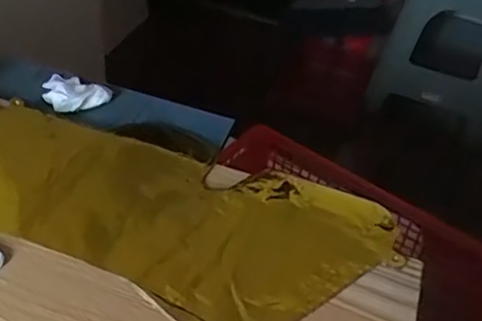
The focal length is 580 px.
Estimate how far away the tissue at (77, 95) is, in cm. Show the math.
Edge pixels: (41, 86), (112, 97)
Real size ≈ 8.2 cm
Size in pixels = √((112 - 41)² + (97 - 86)²) = 72 px
Depth = focal length · real size / size in pixels = 580 · 8.2 / 72 = 66.1 cm
